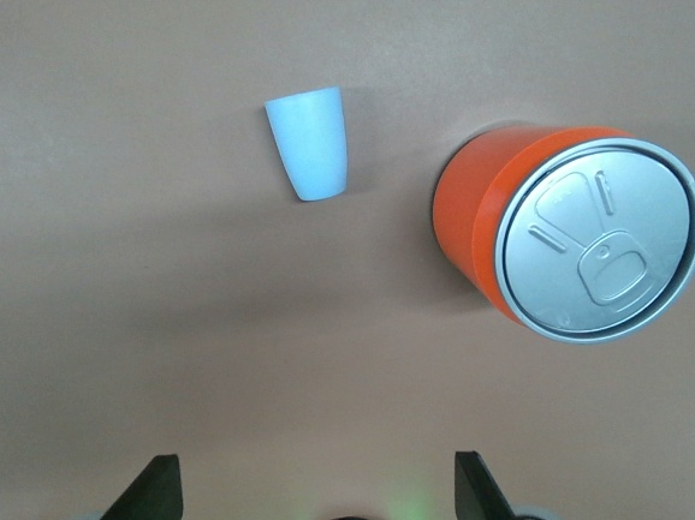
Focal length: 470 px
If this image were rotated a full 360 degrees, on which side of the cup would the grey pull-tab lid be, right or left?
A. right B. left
A
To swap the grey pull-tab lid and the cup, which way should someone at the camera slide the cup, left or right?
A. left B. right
B
